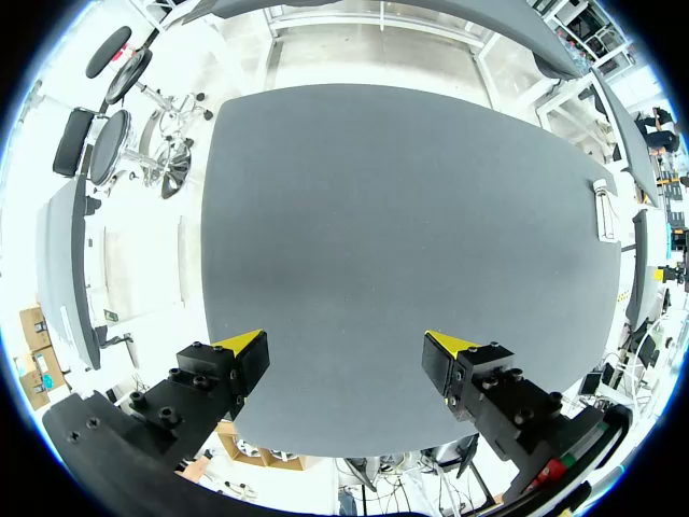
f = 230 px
Q: Along the viewing direction, how far away is the spot at pixel column 374, row 377, in centimeters?
A: 32.5
Q: quick q: the spot at pixel column 262, row 241 under 20 centimetres from the cam? Reply YES or NO.
A: NO
Q: What's the depth to the spot at pixel column 228, row 162, in centimeters?
A: 31.3
Q: Can you estimate how far the spot at pixel column 405, row 243 is from the spot at pixel column 374, row 377, in centimeters?
A: 21.4
